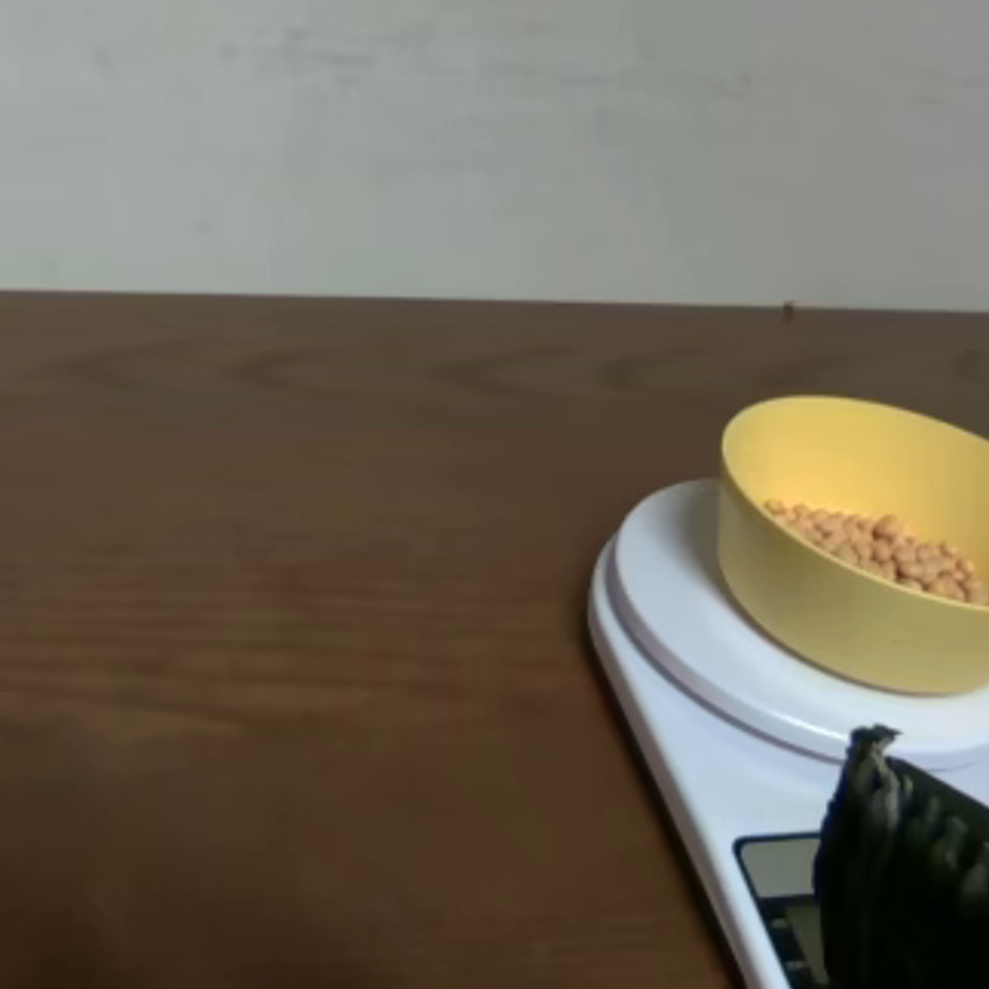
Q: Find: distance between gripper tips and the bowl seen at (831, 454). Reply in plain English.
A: Right now, the bowl seen at (831, 454) is 321 millimetres from the gripper tips.
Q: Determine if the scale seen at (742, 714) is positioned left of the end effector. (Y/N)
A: N
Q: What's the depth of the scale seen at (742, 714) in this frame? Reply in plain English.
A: The distance between the camera and the scale seen at (742, 714) comes out to 298 millimetres.
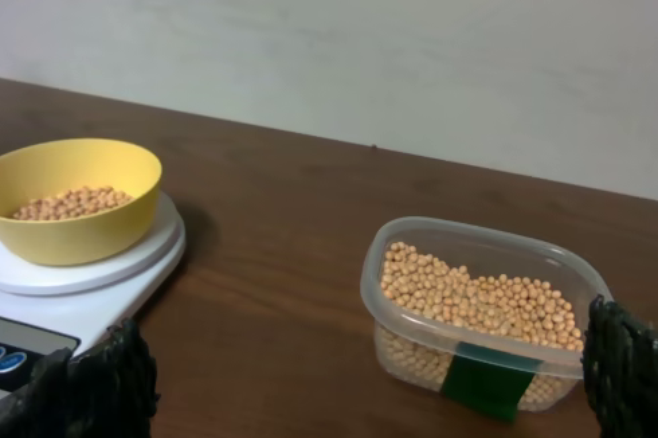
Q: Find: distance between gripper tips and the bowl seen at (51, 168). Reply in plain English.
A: Right now, the bowl seen at (51, 168) is 349 millimetres from the gripper tips.
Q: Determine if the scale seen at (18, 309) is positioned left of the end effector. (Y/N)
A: Y
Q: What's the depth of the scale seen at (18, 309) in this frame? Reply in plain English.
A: The distance between the camera and the scale seen at (18, 309) comes out to 276 millimetres.
